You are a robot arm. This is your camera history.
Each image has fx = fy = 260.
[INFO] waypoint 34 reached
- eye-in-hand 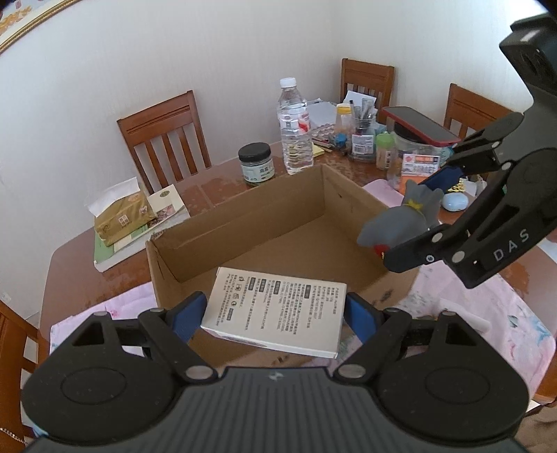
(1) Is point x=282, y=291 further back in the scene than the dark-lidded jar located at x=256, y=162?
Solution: no
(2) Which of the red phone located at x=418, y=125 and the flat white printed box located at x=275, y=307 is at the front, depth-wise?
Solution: flat white printed box
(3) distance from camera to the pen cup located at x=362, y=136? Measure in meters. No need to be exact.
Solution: 0.54
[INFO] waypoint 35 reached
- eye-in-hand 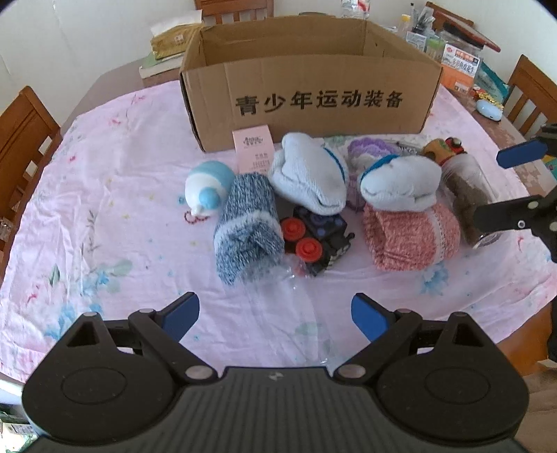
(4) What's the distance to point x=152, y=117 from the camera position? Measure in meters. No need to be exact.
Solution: 0.34
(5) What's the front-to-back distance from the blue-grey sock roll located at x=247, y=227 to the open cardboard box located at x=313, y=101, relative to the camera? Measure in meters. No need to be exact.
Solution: 0.08
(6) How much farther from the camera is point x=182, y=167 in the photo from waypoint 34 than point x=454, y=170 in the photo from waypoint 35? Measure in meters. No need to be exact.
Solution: 1.02
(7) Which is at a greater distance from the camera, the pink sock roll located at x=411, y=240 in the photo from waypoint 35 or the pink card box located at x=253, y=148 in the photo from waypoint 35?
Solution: pink card box
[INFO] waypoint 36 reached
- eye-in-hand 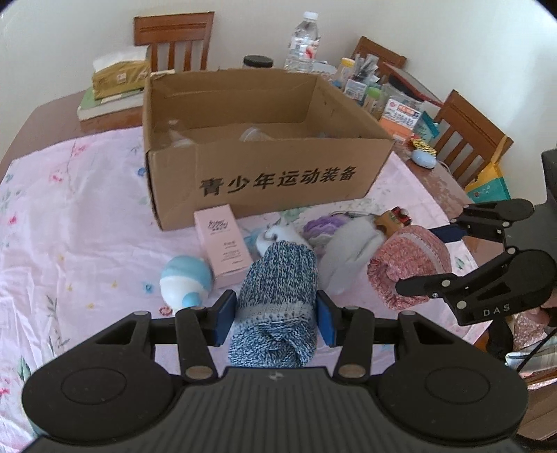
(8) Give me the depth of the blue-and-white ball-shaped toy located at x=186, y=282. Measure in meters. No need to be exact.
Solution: 0.20
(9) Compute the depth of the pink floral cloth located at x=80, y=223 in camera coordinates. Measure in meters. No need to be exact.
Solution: 0.25
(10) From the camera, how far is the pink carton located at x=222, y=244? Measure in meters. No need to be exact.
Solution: 0.24
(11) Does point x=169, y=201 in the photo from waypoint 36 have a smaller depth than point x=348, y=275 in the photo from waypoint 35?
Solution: no
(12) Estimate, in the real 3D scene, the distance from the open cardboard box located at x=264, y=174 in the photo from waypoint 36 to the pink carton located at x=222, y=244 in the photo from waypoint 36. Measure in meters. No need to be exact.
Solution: 0.08
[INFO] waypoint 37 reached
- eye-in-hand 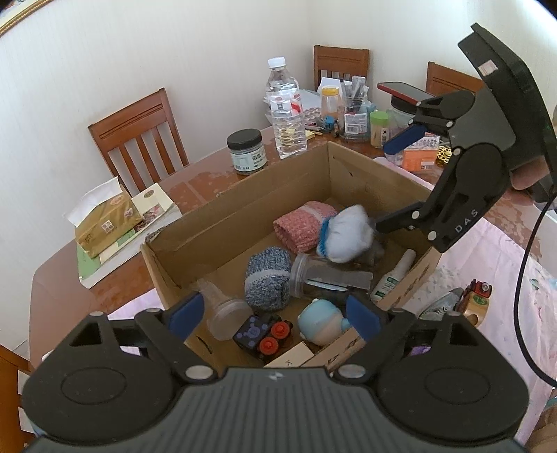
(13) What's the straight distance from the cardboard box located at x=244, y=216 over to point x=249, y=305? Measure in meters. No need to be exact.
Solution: 0.12
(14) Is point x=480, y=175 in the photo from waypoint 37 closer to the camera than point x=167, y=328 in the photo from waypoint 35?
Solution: no
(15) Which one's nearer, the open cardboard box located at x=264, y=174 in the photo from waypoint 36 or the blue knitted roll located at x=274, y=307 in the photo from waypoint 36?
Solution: blue knitted roll
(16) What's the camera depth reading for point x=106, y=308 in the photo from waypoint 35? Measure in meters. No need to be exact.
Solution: 0.19
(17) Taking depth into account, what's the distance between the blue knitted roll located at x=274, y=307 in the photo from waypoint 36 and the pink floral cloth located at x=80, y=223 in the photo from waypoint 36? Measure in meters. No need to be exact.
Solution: 0.27
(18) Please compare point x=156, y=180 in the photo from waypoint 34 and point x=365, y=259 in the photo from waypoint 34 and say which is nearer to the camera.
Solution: point x=365, y=259 in the photo from waypoint 34
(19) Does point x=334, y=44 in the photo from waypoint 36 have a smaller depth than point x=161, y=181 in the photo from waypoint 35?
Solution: no
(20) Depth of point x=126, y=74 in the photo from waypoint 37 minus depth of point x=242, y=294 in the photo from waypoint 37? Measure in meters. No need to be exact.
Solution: 0.51
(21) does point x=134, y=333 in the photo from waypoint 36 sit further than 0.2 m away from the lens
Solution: no
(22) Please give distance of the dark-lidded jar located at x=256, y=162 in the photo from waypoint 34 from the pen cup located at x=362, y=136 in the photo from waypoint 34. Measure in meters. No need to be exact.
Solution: 0.25
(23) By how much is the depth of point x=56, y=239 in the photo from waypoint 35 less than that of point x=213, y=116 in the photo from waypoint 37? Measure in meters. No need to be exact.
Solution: 0.97
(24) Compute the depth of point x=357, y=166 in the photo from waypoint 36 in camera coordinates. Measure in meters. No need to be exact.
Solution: 0.30
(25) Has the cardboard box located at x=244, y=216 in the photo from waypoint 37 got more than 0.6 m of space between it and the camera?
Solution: no
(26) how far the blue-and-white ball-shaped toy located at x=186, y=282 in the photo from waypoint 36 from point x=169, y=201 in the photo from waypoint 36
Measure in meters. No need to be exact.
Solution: 0.09
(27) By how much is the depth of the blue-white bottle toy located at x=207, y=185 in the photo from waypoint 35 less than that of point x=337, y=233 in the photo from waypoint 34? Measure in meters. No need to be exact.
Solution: 0.22
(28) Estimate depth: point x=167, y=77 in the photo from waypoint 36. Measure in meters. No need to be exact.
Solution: 0.31
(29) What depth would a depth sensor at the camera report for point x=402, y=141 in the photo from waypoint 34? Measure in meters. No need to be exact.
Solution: 0.40
